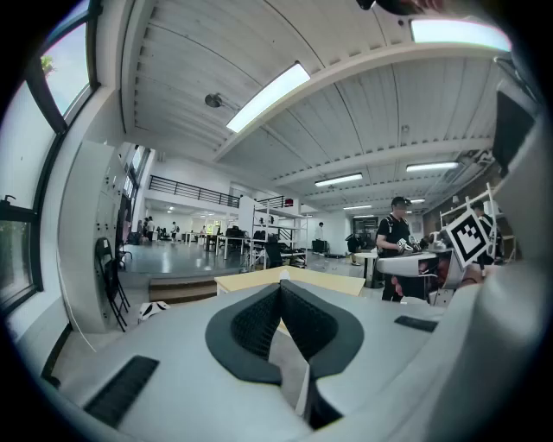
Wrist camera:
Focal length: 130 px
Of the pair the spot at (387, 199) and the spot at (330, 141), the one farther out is the spot at (387, 199).
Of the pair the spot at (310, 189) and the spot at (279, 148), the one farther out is the spot at (310, 189).
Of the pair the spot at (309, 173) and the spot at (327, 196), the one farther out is the spot at (327, 196).
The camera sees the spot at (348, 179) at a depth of 2.73 metres.
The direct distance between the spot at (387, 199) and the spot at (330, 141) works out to 4.41 metres.
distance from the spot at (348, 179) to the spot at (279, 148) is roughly 1.70 metres
